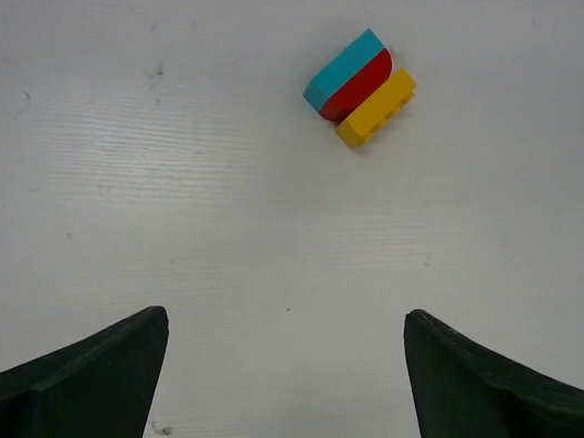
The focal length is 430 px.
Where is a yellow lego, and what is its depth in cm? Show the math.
Position in the image: (378, 106)
Endpoints: (344, 142), (411, 76)
Apparent span = √((411 − 344)² + (142 − 76)²) = 94 px
Real span ≈ 7.0 cm
Distance = focal length × real span / apparent span = 430 × 7.0 / 94 = 32.0 cm
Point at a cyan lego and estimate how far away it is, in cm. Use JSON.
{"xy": [343, 72], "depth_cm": 31.9}
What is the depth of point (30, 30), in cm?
30.8
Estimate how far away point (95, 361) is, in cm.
9.8
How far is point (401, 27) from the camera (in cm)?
36.0
